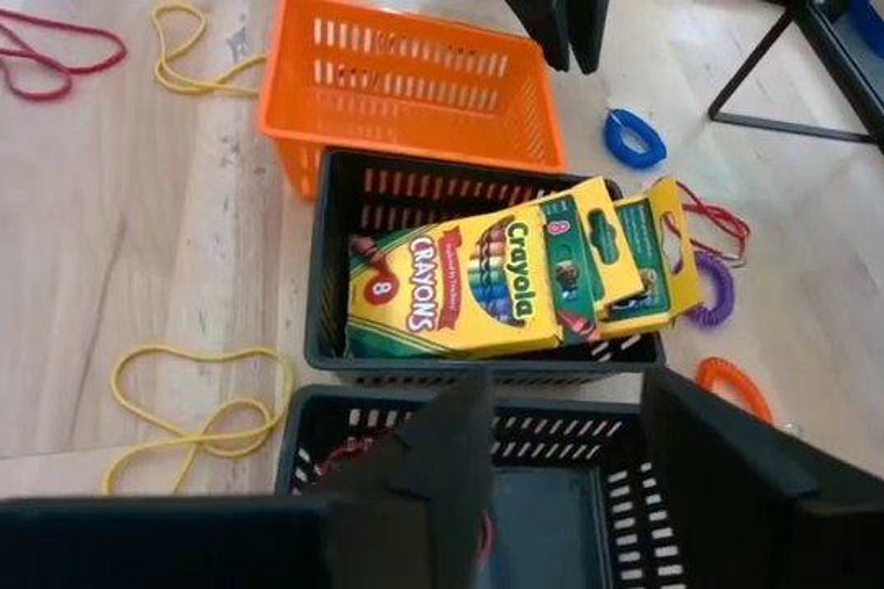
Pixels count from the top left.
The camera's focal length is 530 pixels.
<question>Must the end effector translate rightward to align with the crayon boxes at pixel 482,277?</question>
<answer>No</answer>
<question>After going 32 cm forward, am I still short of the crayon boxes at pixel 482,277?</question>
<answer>No</answer>
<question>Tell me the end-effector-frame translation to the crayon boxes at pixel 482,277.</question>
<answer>Left by 2.6 cm, down by 2.2 cm and forward by 13.7 cm</answer>
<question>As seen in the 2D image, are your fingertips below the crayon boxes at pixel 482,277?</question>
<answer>Yes</answer>
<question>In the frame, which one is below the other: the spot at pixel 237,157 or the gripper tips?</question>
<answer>The gripper tips</answer>
